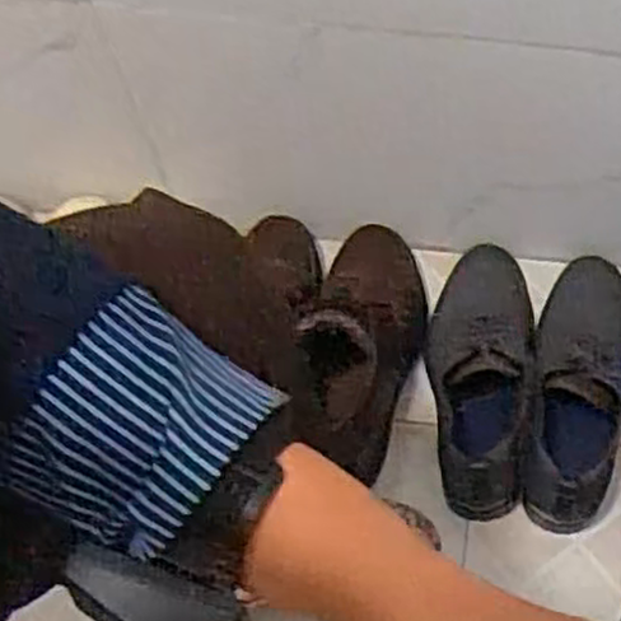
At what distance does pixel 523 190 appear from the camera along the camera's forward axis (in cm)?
88.0

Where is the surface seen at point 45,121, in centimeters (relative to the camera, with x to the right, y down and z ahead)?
(-22.7, -16.0, 91.7)

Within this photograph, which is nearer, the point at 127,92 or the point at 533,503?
the point at 533,503

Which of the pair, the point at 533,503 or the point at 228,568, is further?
the point at 533,503

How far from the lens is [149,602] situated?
1.157ft

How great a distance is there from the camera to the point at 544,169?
2.801 ft

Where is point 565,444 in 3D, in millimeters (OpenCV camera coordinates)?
(209, 109, 756)

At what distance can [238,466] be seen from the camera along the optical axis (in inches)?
13.66

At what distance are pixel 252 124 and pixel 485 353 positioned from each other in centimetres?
28.7

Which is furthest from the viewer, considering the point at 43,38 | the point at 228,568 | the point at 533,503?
the point at 43,38

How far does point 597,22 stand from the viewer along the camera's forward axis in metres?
0.71

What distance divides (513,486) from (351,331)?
0.19m

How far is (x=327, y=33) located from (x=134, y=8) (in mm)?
155

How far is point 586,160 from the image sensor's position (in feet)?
2.73

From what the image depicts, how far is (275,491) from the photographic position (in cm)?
35.1

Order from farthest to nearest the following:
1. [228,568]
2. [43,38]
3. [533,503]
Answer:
1. [43,38]
2. [533,503]
3. [228,568]

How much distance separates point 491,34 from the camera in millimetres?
745

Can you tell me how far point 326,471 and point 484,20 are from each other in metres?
0.48

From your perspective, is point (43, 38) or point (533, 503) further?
point (43, 38)

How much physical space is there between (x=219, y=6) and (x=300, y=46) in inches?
2.65

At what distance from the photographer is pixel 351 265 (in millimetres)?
952

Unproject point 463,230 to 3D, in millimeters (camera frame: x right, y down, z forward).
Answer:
(152, -77, 947)

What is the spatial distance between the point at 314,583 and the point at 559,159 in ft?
1.94
